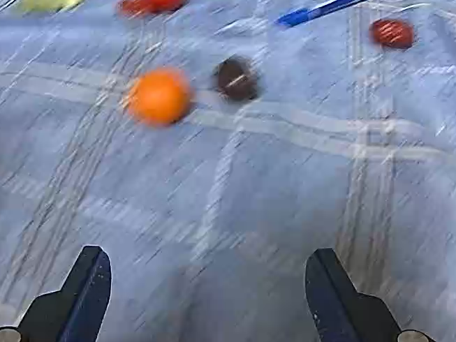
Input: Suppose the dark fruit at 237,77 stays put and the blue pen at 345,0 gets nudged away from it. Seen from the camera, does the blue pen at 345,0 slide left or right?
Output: right
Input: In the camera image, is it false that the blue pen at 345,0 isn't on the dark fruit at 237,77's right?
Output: yes
